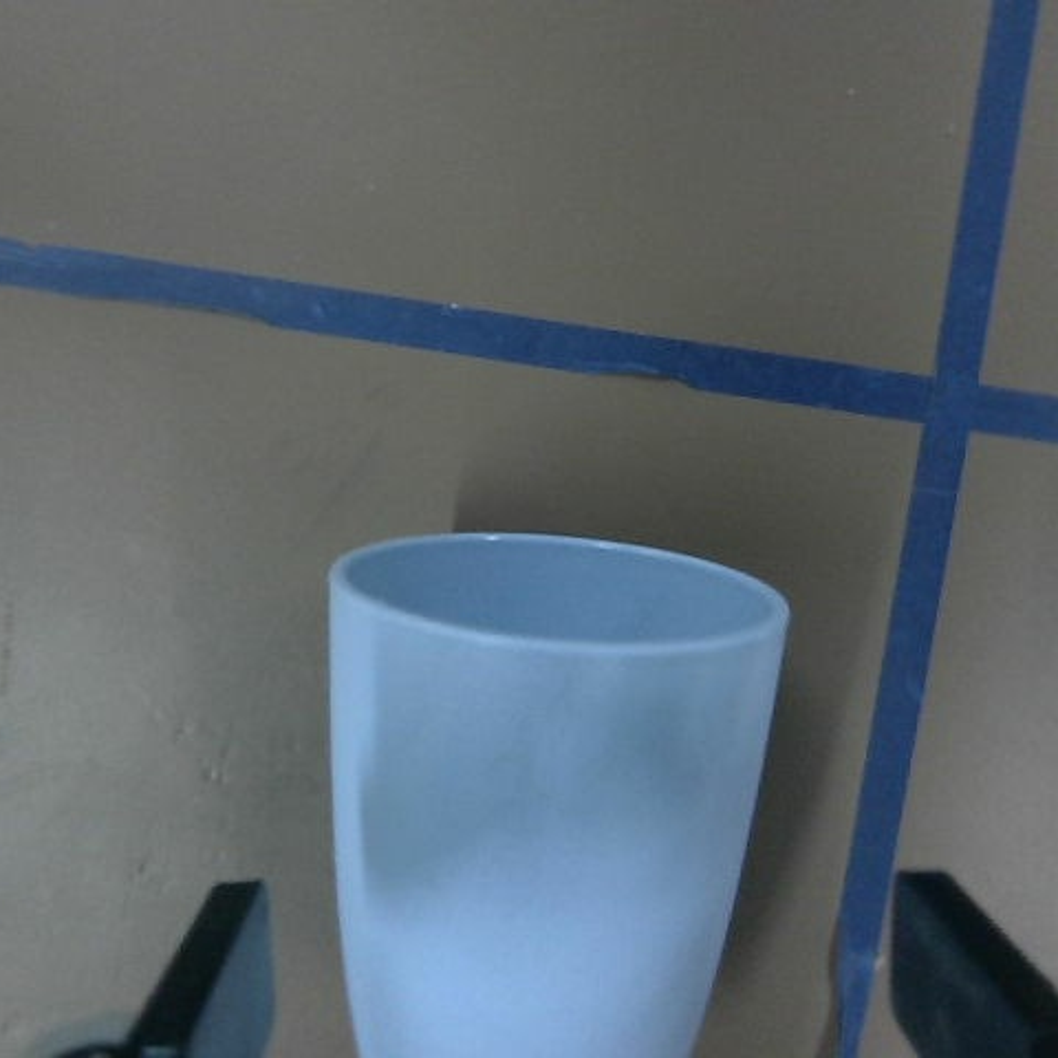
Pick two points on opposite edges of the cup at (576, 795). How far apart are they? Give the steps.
True span ≈ 7.1 cm
Endpoints: (333, 795), (754, 795)
Apparent span = 754 - 333 = 421 px
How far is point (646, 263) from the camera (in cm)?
21.4
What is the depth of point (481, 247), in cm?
21.4
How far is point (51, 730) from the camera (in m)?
0.221
